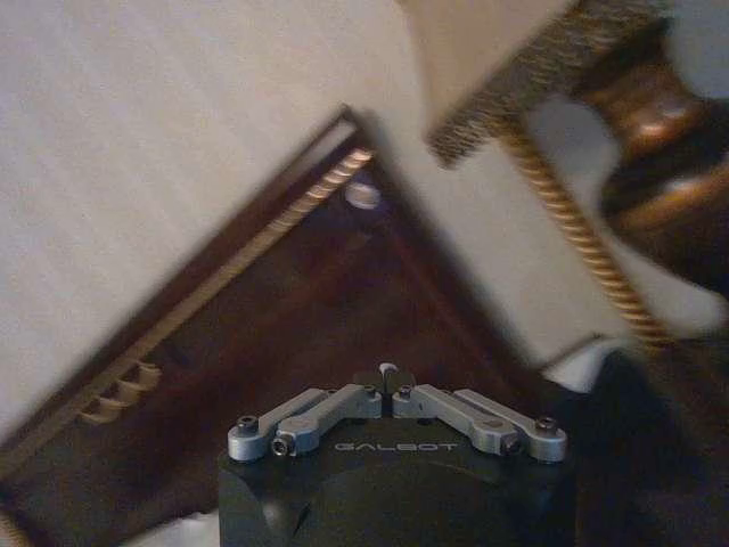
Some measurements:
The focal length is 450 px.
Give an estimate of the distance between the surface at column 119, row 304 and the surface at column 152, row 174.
36.3 centimetres.
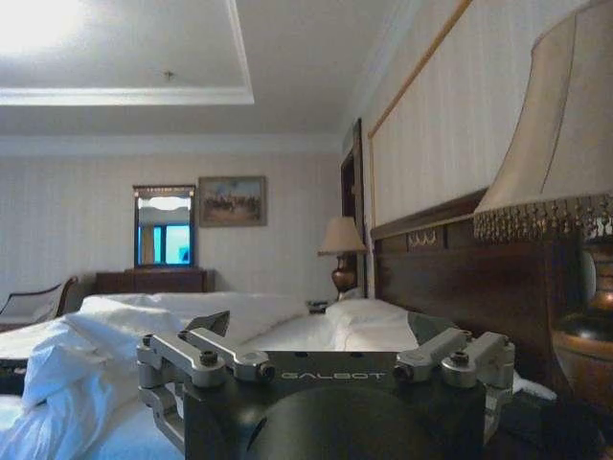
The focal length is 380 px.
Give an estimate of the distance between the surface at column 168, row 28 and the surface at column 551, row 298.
280.6 centimetres.
